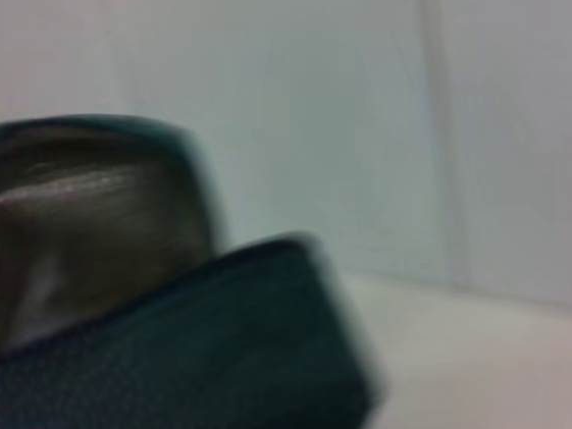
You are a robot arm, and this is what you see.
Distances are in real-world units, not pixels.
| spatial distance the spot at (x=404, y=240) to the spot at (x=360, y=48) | 15.1 cm |
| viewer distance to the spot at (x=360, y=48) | 42.7 cm |
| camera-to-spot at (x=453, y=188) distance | 42.7 cm |
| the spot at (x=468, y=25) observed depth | 37.0 cm |
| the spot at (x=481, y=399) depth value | 39.1 cm |
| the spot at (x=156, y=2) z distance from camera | 53.4 cm |
